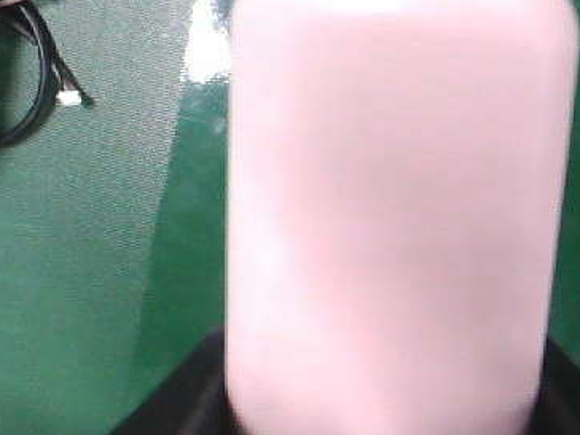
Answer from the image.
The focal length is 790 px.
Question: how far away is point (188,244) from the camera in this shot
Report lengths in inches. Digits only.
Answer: 11.3

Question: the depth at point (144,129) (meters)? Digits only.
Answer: 0.283

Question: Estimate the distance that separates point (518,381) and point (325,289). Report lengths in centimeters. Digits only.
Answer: 2.6

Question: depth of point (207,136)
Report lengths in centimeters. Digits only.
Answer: 28.0

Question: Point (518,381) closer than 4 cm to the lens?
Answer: Nope.

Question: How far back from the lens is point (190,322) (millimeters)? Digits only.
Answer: 293

